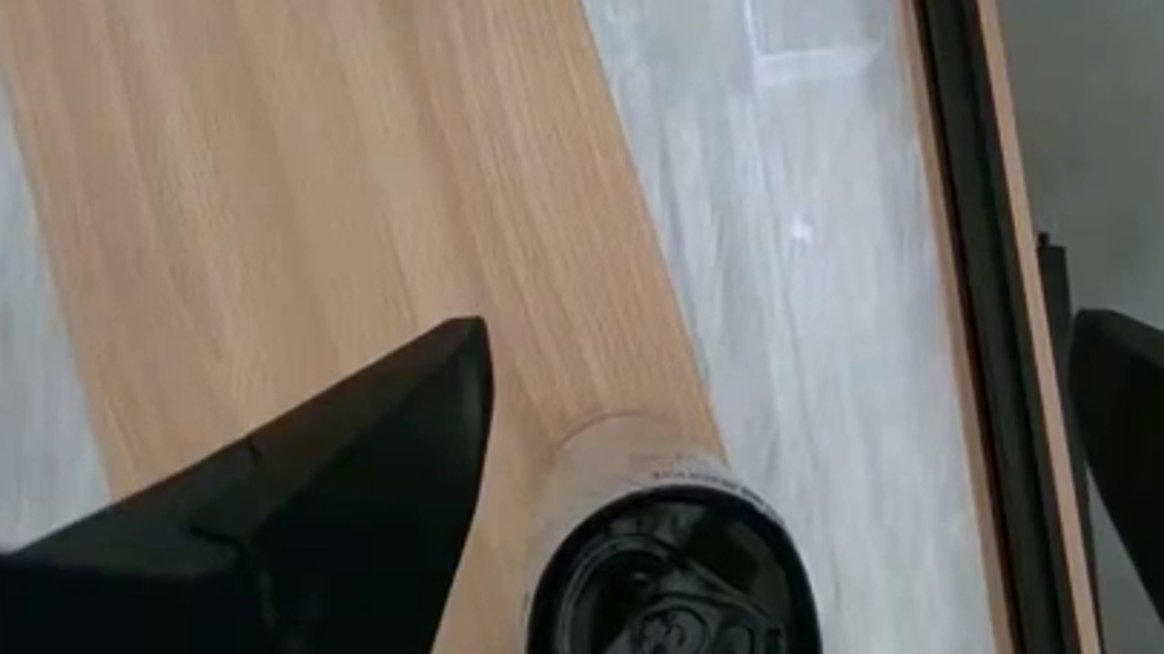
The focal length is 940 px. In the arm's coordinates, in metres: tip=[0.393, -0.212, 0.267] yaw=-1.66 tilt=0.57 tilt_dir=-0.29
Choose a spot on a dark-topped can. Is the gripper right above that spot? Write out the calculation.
Dark-topped can: at (672, 615)
Going straight down, the gripper lands at: (636, 390)
Offset right in the image ≈ -0.004 m
Offset up in the image ≈ -0.041 m
Image right, in the arm's axes = (cos(yaw), sin(yaw)) = (cos(-1.66), sin(-1.66)) = (-0.089, -0.996)
Image up, in the arm's axes = (-sin(yaw), cos(yaw)) = (0.996, -0.089)
Move = offset right * image right + offset up * image up = -0.004 * (-0.089, -0.996) + (-0.041) * (0.996, -0.089) = (-0.040, 0.008) m
Target = tip + move = (0.393, -0.212) + (-0.040, 0.008) = (0.353, -0.204) m
Distance to move = sqrt((-0.040)^2 + 0.008^2) = 0.041 m
Lined up (within 0.02 m)? 0.041 >= 0.02, so no
